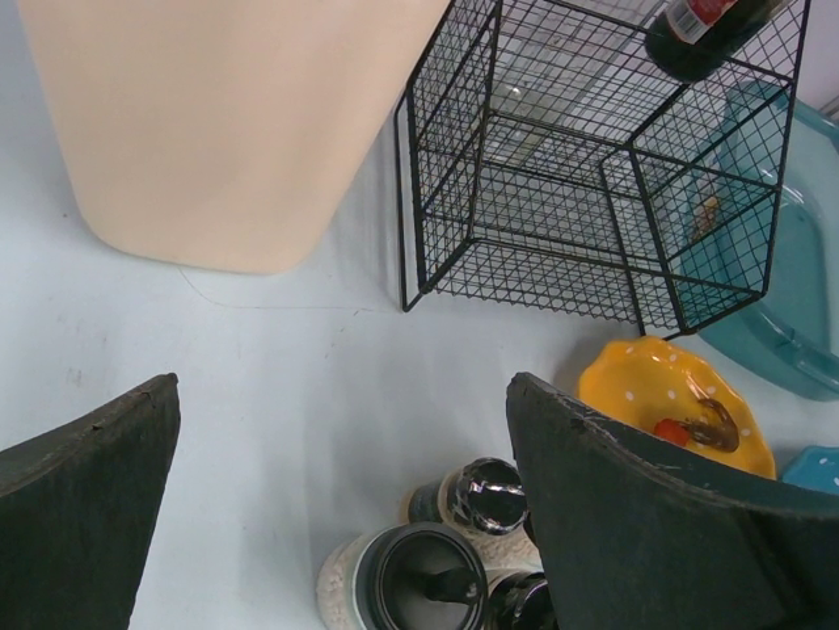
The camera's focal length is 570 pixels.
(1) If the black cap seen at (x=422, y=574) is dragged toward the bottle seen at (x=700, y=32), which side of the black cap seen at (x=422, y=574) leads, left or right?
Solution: right
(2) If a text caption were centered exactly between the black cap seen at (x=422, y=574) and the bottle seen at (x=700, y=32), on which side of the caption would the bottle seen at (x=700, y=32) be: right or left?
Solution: right
